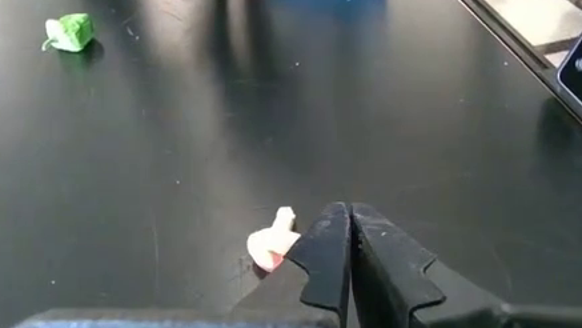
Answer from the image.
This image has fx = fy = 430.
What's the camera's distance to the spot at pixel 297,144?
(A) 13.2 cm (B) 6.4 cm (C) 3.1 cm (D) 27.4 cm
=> D
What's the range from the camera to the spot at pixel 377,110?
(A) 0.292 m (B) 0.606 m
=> A
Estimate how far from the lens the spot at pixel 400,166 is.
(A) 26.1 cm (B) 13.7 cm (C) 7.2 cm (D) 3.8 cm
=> A
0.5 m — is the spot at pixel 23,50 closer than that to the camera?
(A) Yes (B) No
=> A
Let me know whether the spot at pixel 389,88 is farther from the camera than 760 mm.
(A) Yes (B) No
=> B
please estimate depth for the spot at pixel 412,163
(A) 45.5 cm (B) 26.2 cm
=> B
